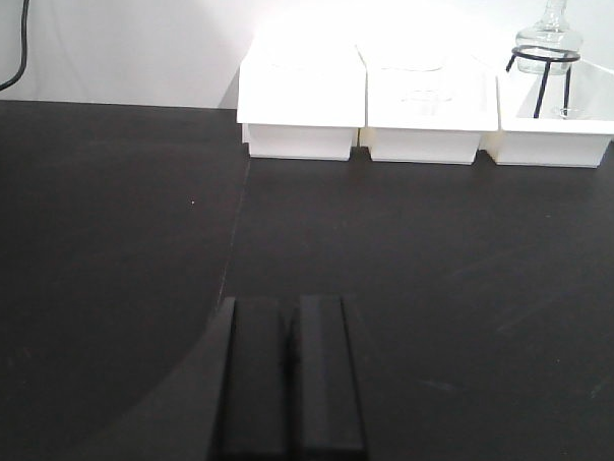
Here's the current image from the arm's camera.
Question: is pixel [537, 277] nearer to camera compared to pixel [438, 60]
Answer: yes

Question: Looking at this photo, what's the depth of pixel [444, 344]?
Answer: About 359 mm from the camera.

Question: Need the closer of pixel [71, 327] and pixel [517, 118] to the camera.
Answer: Looks like pixel [71, 327].

